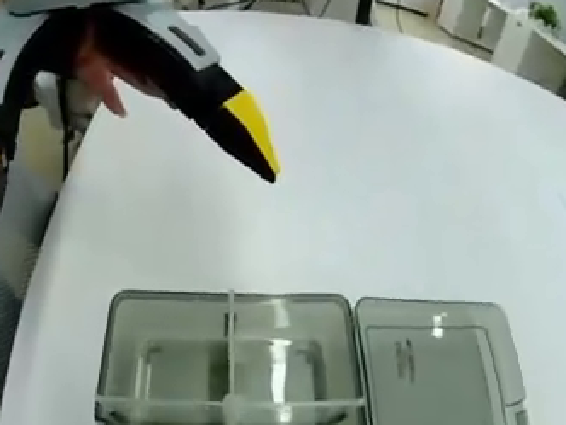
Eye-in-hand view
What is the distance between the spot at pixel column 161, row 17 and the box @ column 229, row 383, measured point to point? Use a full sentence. Between the spot at pixel column 161, row 17 and the box @ column 229, row 383, the distance is 18 centimetres.
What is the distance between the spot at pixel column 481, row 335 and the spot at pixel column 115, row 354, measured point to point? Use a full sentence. Between the spot at pixel column 481, row 335 and the spot at pixel column 115, row 354, the distance is 21 centimetres.
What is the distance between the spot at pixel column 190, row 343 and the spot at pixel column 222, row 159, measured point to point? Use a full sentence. Between the spot at pixel column 190, row 343 and the spot at pixel column 222, row 159, the distance is 16 centimetres.
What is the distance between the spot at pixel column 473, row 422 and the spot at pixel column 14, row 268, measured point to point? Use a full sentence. Between the spot at pixel column 473, row 422 and the spot at pixel column 14, row 268, the distance is 31 centimetres.
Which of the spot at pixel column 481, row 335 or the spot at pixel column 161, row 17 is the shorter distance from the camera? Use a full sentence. Looking at the spot at pixel column 481, row 335 and the spot at pixel column 161, row 17, what sits nearer the lens is the spot at pixel column 161, row 17.
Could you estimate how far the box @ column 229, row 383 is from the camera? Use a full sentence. The box @ column 229, row 383 lies at roughly 17 centimetres from the camera.
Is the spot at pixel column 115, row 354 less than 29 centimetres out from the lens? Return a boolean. true
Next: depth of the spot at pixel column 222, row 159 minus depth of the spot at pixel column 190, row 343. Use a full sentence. Taking the spot at pixel column 190, row 343 as the reference, the spot at pixel column 222, row 159 is farther away by 11 centimetres.
